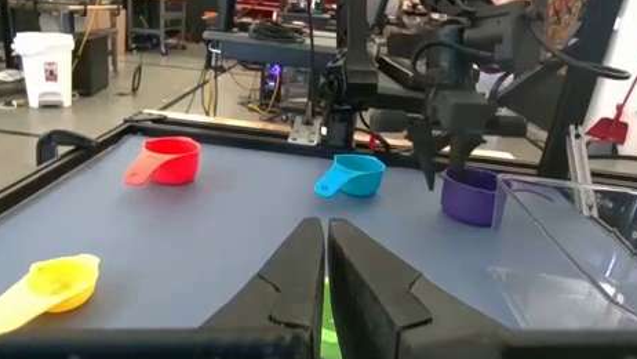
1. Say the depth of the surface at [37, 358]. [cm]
about 3.4cm
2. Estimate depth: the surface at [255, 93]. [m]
about 4.527m
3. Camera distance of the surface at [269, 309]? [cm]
about 6.3cm
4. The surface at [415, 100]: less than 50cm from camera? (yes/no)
no
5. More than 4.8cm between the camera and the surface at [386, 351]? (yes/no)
yes
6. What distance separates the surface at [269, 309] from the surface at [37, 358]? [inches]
about 1.3in
